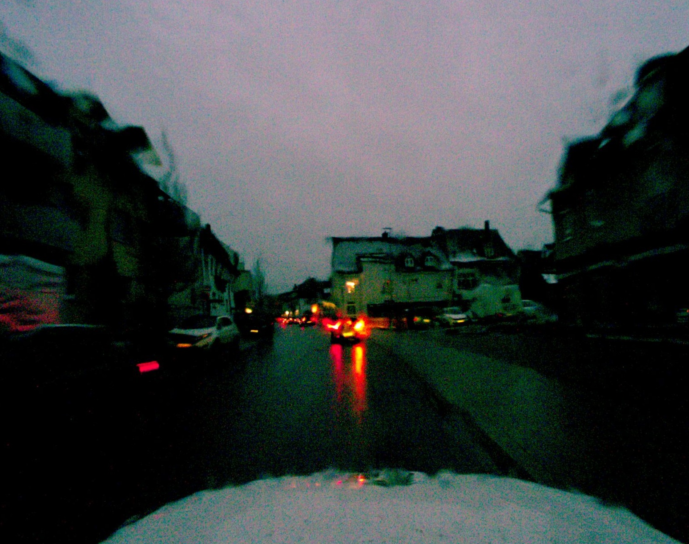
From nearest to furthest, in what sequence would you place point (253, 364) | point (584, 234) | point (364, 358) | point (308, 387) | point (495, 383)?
point (495, 383), point (308, 387), point (584, 234), point (364, 358), point (253, 364)

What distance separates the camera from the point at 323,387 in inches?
350

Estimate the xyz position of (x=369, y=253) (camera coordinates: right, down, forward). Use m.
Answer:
(3.60, -2.41, 58.82)

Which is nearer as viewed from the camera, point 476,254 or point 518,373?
point 518,373

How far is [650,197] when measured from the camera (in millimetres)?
14773

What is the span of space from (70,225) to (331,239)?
1777 inches

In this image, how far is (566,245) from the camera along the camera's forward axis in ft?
68.8

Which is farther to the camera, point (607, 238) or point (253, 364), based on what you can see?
point (253, 364)

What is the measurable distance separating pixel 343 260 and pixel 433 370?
46.8 metres

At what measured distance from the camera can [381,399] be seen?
24.3ft

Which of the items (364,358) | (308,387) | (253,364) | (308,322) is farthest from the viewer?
(308,322)

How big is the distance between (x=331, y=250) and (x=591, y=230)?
42594mm

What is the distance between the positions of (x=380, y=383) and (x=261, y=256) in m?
32.4

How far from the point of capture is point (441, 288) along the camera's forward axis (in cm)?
5685

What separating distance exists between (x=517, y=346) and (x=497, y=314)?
17628 millimetres

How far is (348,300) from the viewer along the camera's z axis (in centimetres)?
5577

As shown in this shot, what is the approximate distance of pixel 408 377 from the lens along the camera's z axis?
990cm

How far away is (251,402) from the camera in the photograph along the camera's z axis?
767 centimetres

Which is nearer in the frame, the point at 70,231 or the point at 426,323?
the point at 70,231

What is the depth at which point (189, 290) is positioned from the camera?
101 feet

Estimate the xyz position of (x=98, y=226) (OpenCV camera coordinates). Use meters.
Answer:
(-9.77, -1.75, 18.27)

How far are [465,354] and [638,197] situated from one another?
8911 millimetres

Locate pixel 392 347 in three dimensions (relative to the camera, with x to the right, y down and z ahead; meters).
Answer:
(2.03, 3.09, 17.45)
